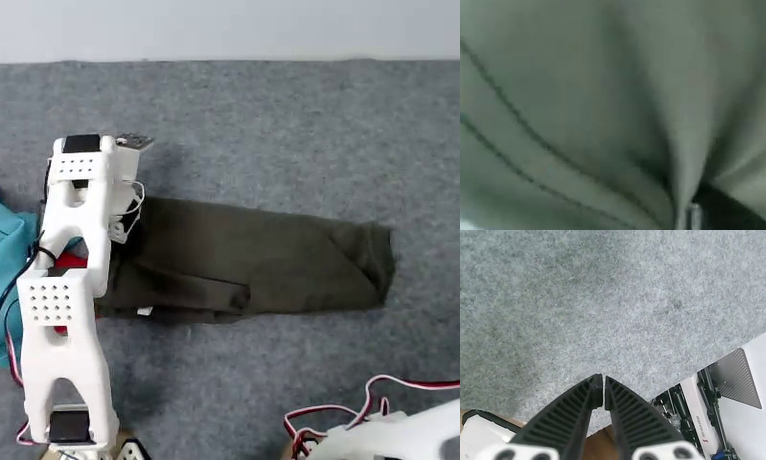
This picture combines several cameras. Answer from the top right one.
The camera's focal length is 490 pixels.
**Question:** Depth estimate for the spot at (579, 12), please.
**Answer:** 89 mm

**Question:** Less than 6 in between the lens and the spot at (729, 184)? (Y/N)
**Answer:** Y

